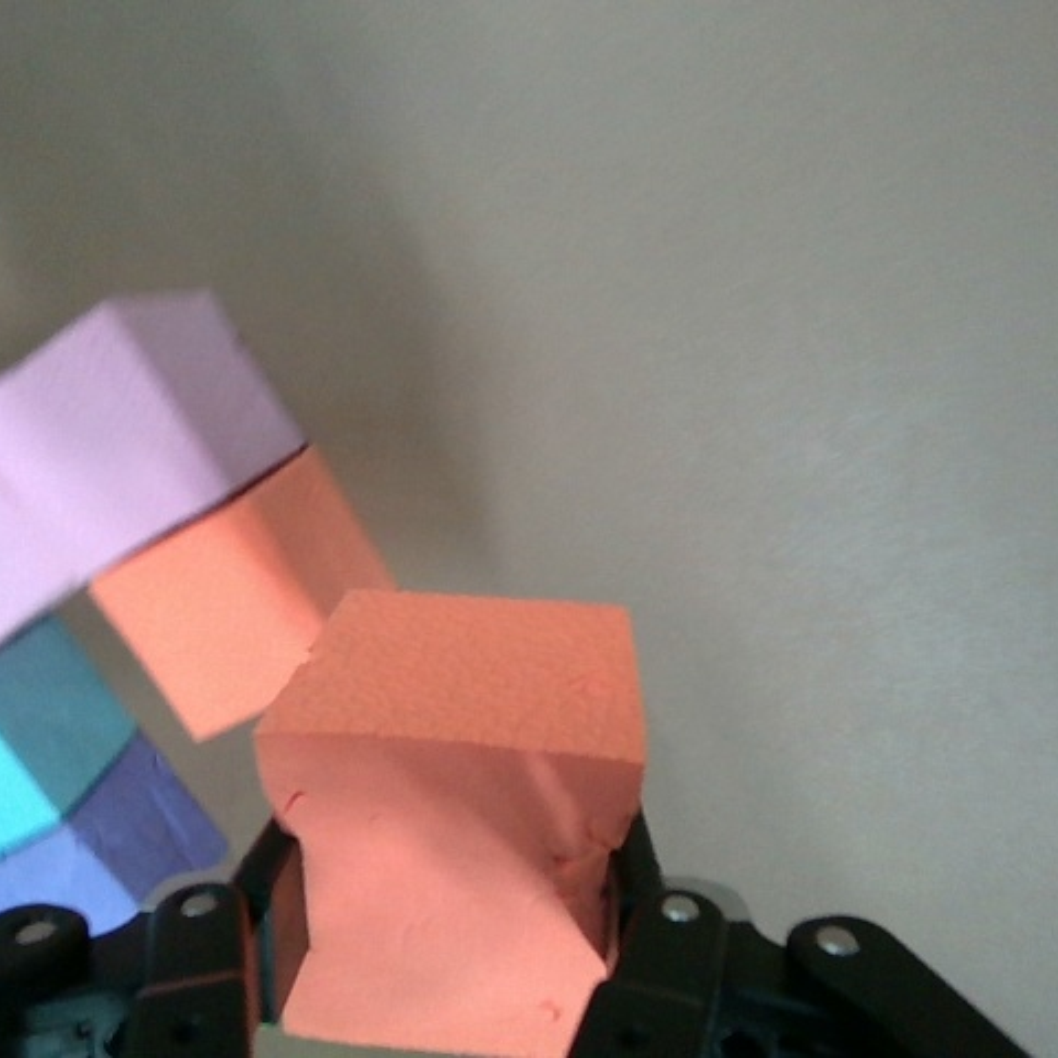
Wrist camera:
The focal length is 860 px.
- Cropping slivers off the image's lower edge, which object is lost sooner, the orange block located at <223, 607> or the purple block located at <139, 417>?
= the orange block
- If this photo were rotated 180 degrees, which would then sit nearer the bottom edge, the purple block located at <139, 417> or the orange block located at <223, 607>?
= the purple block
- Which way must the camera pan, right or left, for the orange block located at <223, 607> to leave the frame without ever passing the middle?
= right
